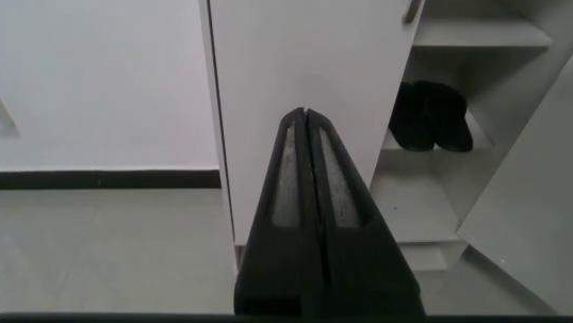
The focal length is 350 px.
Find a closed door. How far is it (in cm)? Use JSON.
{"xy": [299, 25], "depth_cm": 39.3}
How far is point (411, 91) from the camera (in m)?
0.719
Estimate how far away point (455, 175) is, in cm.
76.7
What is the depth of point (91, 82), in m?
0.750
